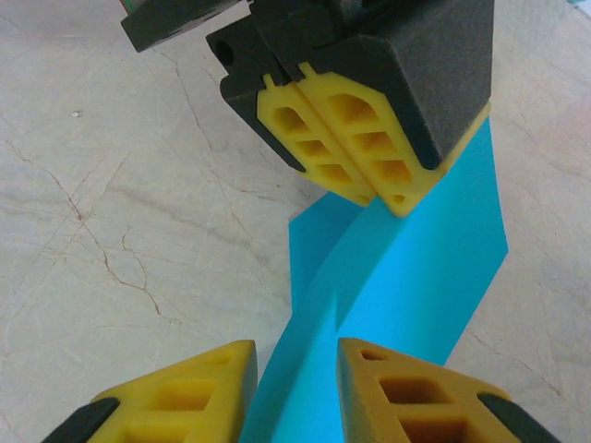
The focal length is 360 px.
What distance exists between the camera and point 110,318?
0.442ft

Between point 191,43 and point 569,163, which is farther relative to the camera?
point 569,163

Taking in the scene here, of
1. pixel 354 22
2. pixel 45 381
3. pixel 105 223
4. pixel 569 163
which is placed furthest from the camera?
pixel 569 163

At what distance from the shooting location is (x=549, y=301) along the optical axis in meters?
0.20

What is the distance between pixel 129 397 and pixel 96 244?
97 mm

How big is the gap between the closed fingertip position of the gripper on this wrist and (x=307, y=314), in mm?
13

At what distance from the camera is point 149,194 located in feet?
0.53

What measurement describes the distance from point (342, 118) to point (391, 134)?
0.039 ft

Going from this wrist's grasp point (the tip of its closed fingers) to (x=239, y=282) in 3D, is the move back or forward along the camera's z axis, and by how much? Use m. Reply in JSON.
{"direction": "forward", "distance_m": 0.063}

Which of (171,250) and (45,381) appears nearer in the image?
(45,381)

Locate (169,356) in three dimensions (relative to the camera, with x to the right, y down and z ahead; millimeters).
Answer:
(-46, 50, 135)

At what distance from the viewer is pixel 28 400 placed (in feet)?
0.39

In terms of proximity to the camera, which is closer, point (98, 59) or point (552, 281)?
point (98, 59)

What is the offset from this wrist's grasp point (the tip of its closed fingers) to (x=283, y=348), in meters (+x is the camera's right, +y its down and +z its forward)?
(-0.004, 0.000, 0.007)

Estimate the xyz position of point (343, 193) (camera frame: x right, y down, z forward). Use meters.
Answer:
(0.017, -0.010, 0.119)

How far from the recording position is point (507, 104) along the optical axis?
283mm

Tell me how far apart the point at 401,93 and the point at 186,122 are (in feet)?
0.46

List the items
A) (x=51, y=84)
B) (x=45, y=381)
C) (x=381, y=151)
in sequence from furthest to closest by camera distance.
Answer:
1. (x=51, y=84)
2. (x=45, y=381)
3. (x=381, y=151)

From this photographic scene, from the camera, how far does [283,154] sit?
11.3 cm

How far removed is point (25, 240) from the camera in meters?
0.14

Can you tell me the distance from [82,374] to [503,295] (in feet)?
0.66

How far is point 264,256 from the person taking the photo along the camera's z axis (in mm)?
165

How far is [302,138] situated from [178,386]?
2.69 inches

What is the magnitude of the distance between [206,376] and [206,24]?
8.48 inches

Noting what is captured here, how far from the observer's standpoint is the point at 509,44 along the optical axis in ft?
1.08

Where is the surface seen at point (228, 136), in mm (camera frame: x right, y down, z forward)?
(-33, -45, 188)

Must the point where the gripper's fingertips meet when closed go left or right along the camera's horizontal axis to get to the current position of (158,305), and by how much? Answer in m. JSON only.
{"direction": "left", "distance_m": 0.054}
